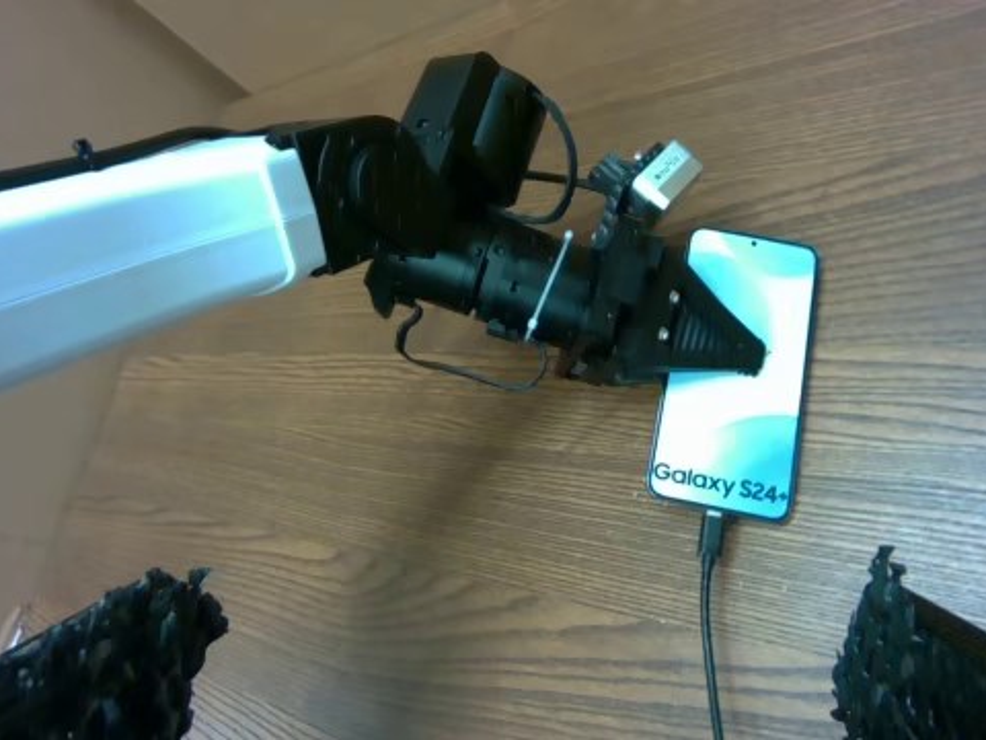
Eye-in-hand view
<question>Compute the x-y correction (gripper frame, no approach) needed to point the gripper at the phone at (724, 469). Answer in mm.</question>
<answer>Right by 103 mm and down by 131 mm.</answer>
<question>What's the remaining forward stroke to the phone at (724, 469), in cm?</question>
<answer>23.7 cm.</answer>
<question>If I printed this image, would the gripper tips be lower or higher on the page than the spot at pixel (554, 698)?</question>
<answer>Higher.</answer>
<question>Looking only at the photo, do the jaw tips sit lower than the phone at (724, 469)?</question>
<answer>Yes.</answer>
